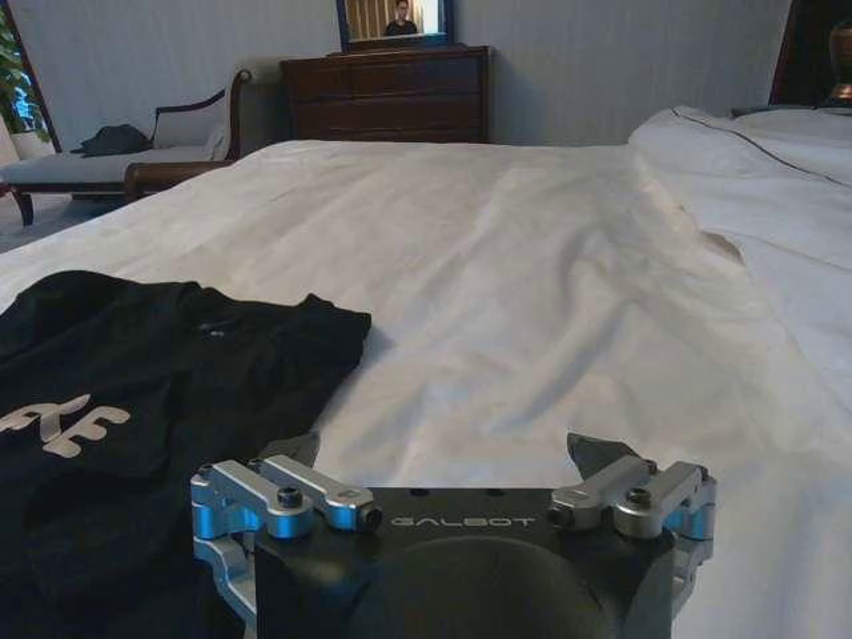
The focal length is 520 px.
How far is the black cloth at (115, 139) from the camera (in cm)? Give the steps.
Physical span ≈ 41.9 cm
Edge pixels: (82, 142), (147, 137)
Span in the image = sqrt((147 - 82)^2 + (142 - 137)^2) = 65 px
Depth = focal length * physical span / span in the image = 520 * 41.9 / 65 = 335.2 cm
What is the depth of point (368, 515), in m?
0.124
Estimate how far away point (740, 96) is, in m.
2.886
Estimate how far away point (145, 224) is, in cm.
87.4
